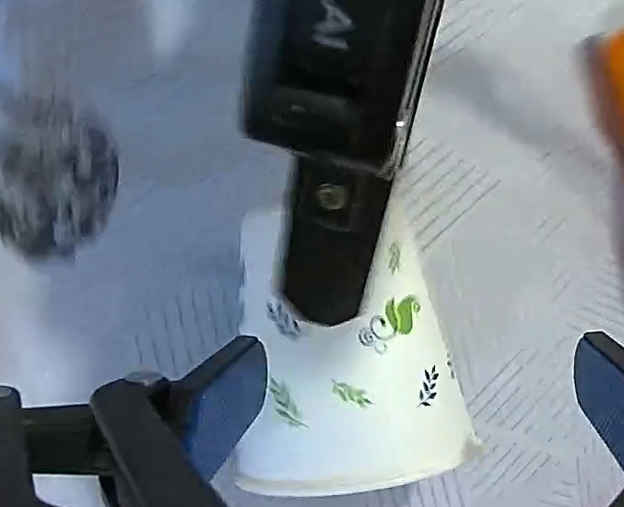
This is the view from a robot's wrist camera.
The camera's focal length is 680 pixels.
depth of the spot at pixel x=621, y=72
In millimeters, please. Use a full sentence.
Seen from the camera, the spot at pixel x=621, y=72 lies at a depth of 261 mm.

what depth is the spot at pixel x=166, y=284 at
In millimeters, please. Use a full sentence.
Relative to the camera, the spot at pixel x=166, y=284 sits at a depth of 238 mm.

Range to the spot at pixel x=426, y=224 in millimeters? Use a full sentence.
The distance between the lens and the spot at pixel x=426, y=224 is 270 mm.

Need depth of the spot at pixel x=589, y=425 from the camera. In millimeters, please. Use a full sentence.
From the look of it, the spot at pixel x=589, y=425 is 290 mm from the camera.

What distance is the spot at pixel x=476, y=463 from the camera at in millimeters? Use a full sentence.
The spot at pixel x=476, y=463 sits 271 mm from the camera.

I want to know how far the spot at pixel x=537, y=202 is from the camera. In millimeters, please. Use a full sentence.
The depth at the spot at pixel x=537, y=202 is 286 mm.

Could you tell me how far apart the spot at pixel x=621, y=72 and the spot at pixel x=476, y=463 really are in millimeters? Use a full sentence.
Measured point to point, the spot at pixel x=621, y=72 and the spot at pixel x=476, y=463 are 176 mm apart.

